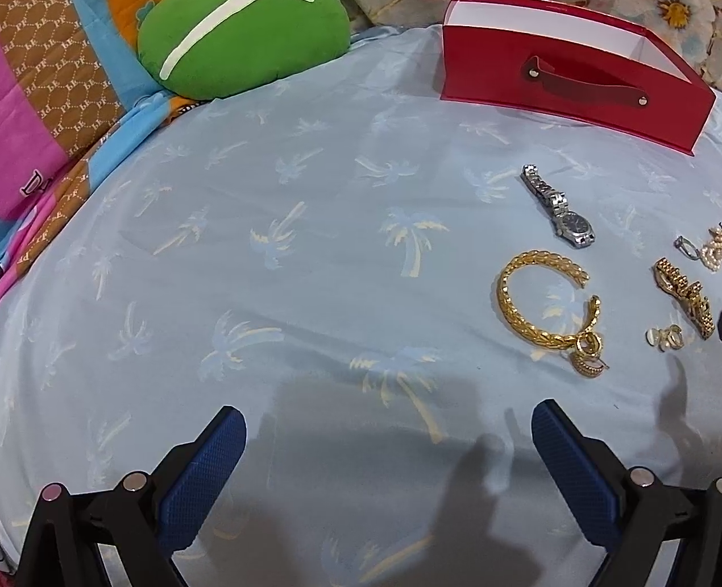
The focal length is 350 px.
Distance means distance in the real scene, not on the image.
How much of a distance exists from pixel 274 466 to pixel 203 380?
0.202 feet

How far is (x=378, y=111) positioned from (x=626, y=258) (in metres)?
0.27

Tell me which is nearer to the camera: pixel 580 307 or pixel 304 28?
pixel 580 307

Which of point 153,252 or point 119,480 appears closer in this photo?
point 119,480

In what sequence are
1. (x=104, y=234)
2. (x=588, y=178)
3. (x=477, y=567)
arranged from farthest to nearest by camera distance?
(x=104, y=234) → (x=588, y=178) → (x=477, y=567)

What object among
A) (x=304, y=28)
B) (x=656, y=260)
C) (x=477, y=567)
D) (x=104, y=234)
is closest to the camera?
(x=477, y=567)

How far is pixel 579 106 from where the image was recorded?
0.927 feet

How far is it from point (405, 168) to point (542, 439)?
0.709ft

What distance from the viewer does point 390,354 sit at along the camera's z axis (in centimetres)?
16.2

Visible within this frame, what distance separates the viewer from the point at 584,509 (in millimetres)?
61

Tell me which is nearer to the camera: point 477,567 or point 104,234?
point 477,567

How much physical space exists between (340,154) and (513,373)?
220 mm

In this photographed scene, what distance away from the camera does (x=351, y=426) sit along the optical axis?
5.63 inches

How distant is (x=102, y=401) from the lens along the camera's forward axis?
165mm

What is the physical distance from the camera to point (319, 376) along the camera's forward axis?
0.16 meters

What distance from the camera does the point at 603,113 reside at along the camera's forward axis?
10.87 inches

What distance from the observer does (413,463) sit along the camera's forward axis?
130 mm

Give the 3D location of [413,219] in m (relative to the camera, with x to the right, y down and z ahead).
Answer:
(0.033, -0.047, 0.216)

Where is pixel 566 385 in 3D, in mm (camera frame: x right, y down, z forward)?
(94, 43, 138)

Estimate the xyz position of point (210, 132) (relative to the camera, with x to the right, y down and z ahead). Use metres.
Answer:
(-0.185, -0.194, 0.364)

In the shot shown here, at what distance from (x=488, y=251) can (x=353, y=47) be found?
21.33 inches

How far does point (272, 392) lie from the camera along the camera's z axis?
158mm

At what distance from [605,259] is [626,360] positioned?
71 millimetres
